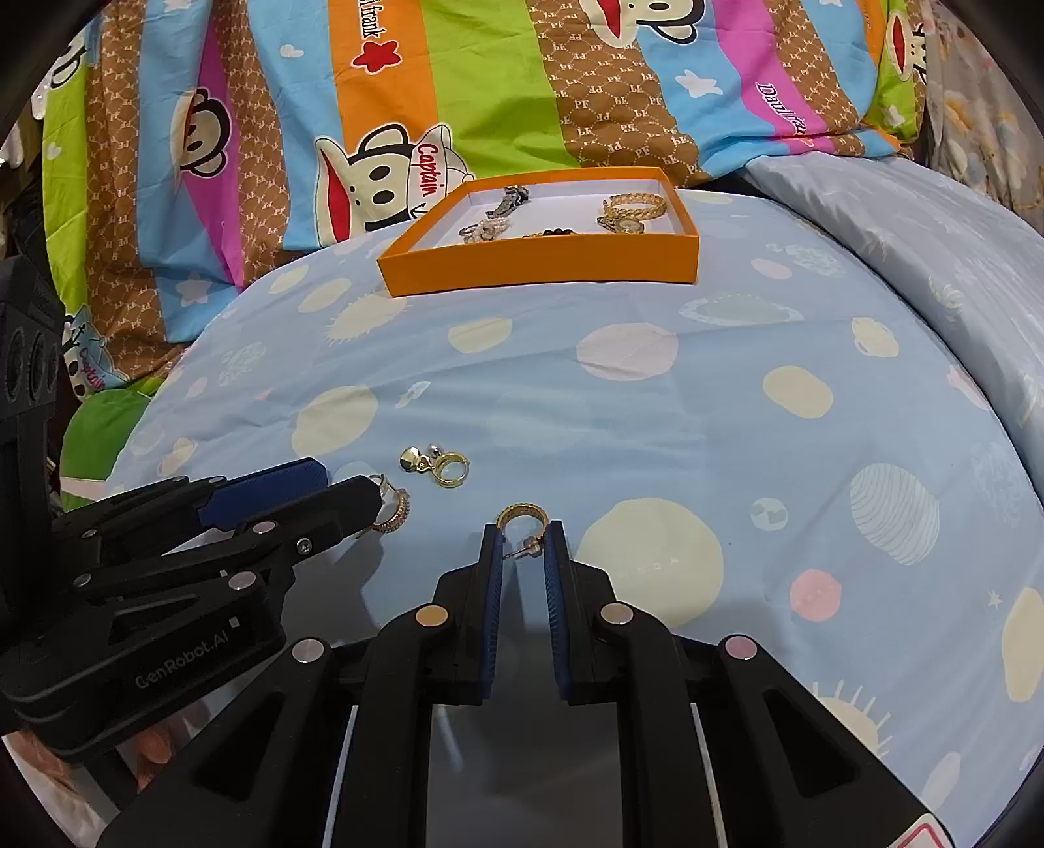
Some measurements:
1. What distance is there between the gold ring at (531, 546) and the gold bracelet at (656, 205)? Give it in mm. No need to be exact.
I get 320mm.
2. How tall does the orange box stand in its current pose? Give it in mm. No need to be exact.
I'd say 32mm.
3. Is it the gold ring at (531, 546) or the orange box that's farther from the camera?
The orange box is the more distant one.
